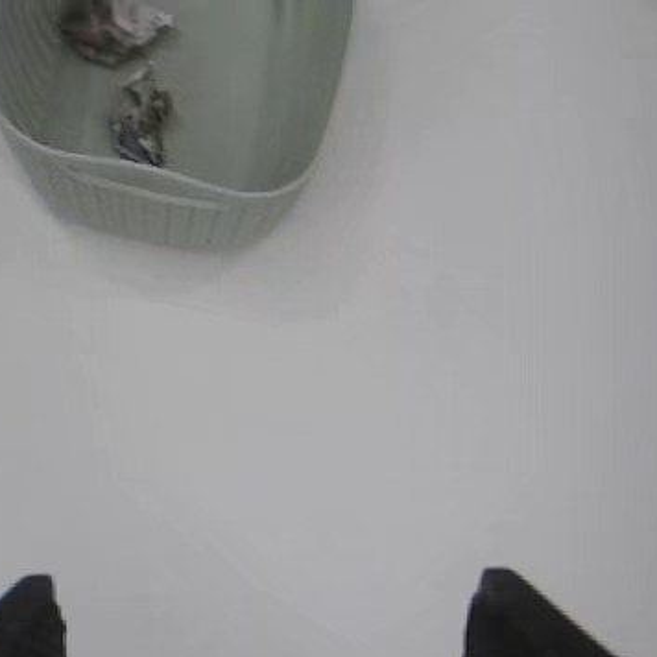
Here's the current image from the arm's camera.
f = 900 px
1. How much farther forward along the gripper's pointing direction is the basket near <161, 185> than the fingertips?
Roughly 11.8in
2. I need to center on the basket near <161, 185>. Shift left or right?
Left
